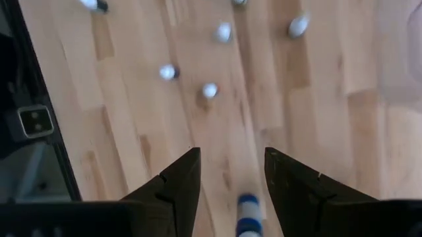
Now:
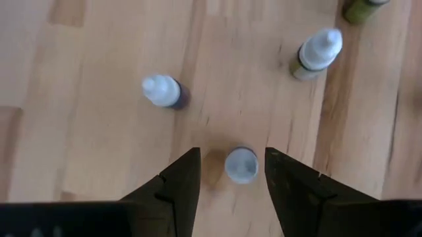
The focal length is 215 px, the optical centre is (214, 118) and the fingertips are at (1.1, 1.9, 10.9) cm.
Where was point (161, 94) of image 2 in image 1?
[167, 74]
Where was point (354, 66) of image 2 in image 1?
[248, 29]
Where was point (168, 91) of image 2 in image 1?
[169, 71]
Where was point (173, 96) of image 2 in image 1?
[172, 73]
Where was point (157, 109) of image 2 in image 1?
[166, 82]
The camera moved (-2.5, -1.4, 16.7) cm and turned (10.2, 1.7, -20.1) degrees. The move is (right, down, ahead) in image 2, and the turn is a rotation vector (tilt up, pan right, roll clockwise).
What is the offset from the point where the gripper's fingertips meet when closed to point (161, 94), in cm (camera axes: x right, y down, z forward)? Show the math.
Match in image 1: (167, 74)
Lens distortion: small, but there's too little parallax to triangulate reliably
Depth ≈ 11.1 cm
Right of the camera = (x − centre x) × depth ÷ focal length = (161 − 214) × 11.1 ÷ 215 = -2.7 cm
Down from the camera = (y − centre y) × depth ÷ focal length = (94 − 118) × 11.1 ÷ 215 = -1.2 cm
Offset = (right, down, depth) − fingertips = (-2.7, -1.2, 11.1) − (1.1, 1.9, 10.9) = (-3.8, -3.1, 0.2) cm
Between the fingers? no
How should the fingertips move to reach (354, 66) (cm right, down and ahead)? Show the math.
Match in image 1: (248, 29)
Lens distortion: small
Corrected for the turn = (248, 29) rotated by (-10.2, -1.7, 20.1) degrees = (261, 86)
Disparity in x = 261 − 354 = -93 px
Pixels from centre = 261 − 214 = 47 px
Depth = (focal length × move right − pixels from centre × move ahead) ÷ disparity = (215 × (-2.5) − 47 × 16.7) ÷ (-93) = (-537.5 − 784.9) ÷ (-93) = -1322.4 ÷ (-93) = 14.2 cm
Right of the camera ≈ 9.4 cm
Down from the camera ≈ -3.5 cm
Offset = (right, down, depth) − fingertips = (9.4, -3.5, 14.2) − (1.1, 1.9, 10.9) = (8.3, -5.4, 3.3) cm
Between the fingers? no
